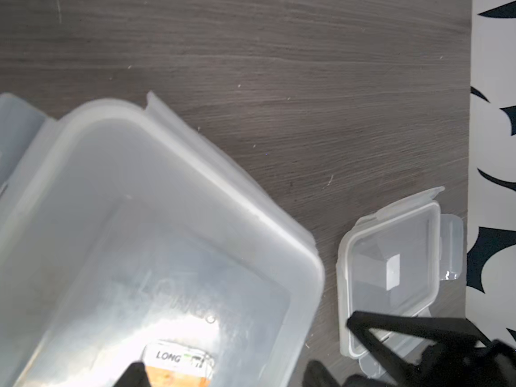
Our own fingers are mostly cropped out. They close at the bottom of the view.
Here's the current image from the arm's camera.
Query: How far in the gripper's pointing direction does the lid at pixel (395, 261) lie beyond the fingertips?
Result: 9.9 in
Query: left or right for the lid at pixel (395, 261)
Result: Right
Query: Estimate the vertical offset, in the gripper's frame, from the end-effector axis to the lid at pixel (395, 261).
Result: Down by 5.5 in
